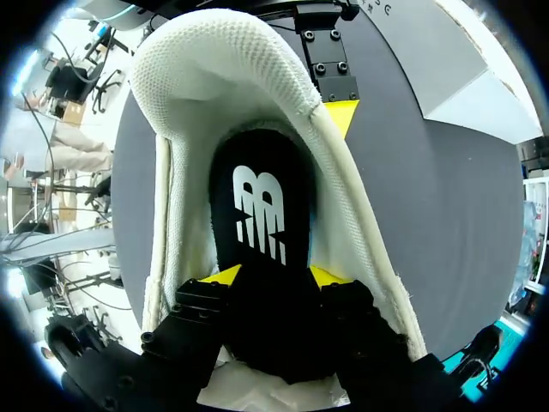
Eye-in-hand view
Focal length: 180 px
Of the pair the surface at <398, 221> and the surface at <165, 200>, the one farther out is the surface at <398, 221>.
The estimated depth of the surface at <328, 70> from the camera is three inches.
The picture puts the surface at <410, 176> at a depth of five inches.
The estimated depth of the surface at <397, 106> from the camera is five inches.
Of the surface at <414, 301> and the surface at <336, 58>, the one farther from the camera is the surface at <414, 301>.
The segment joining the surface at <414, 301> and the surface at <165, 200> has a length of eight inches.
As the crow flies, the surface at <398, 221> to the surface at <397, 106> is four inches.
